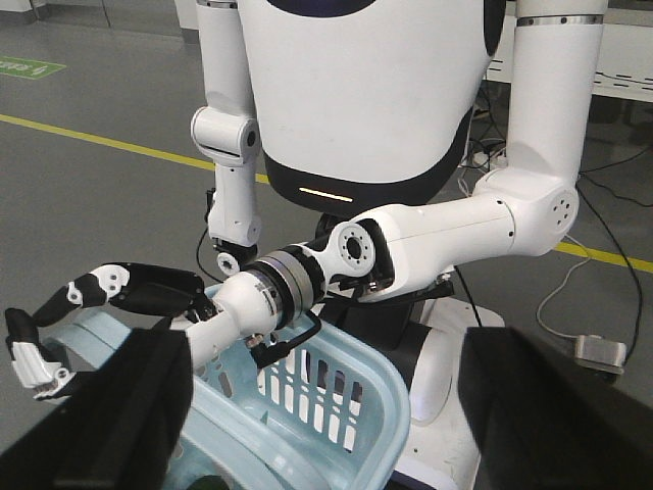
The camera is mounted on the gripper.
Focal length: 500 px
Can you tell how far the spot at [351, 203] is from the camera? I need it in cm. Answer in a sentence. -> The camera is separated from the spot at [351, 203] by 63.7 cm.
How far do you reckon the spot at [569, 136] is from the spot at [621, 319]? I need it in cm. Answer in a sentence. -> The spot at [569, 136] and the spot at [621, 319] sit about 124.2 cm from each other.
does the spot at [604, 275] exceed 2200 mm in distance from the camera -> no
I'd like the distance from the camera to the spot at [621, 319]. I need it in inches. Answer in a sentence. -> Seen from the camera, the spot at [621, 319] lies at a depth of 60.7 in.
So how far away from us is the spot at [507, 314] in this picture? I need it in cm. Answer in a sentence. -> The spot at [507, 314] sits 158.9 cm from the camera.
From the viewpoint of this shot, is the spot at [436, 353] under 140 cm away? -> yes
